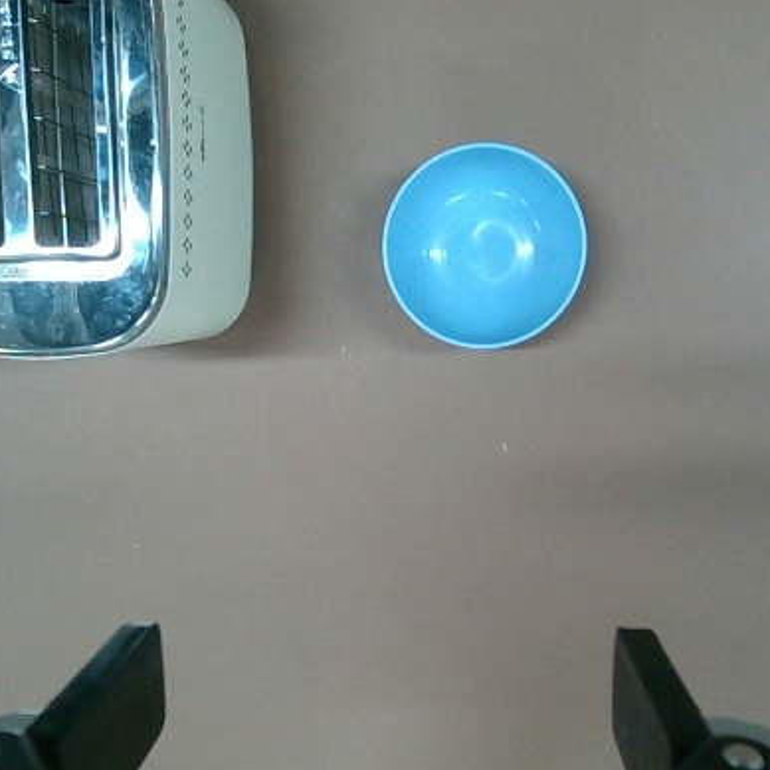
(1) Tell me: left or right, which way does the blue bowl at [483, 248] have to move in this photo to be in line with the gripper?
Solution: left
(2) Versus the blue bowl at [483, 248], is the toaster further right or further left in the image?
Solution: left
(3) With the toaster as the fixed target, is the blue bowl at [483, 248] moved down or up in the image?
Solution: up
